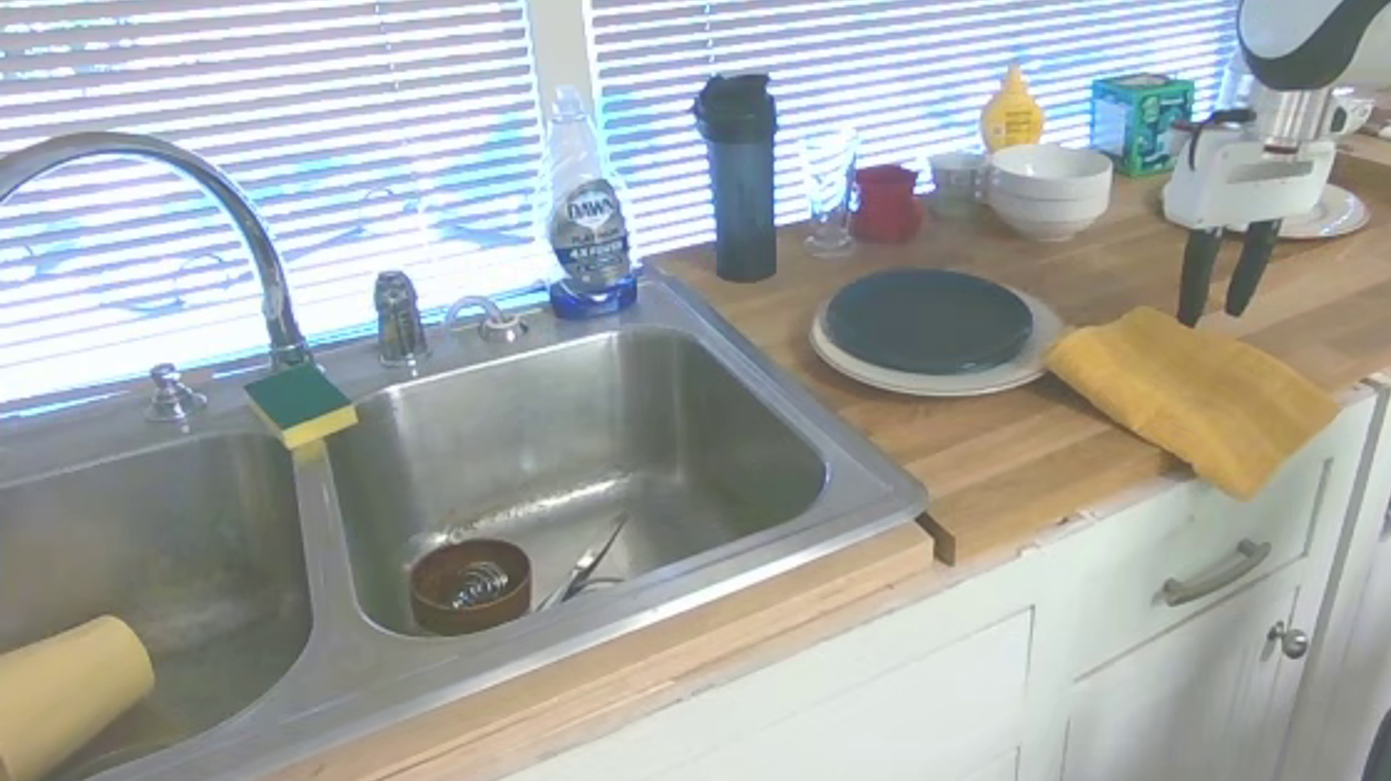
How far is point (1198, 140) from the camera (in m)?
0.798
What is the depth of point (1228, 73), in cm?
83.5
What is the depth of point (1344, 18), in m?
0.657
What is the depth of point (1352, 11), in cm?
65.3
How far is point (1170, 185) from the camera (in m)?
0.823
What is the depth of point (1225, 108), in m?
0.837
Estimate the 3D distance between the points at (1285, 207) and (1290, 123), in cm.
10.5
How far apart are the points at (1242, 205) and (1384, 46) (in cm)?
18.6
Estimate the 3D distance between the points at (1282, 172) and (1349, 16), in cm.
23.4
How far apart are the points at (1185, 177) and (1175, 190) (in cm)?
1.3
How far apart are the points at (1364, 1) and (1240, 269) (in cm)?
33.1
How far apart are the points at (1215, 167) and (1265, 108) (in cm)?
6.8
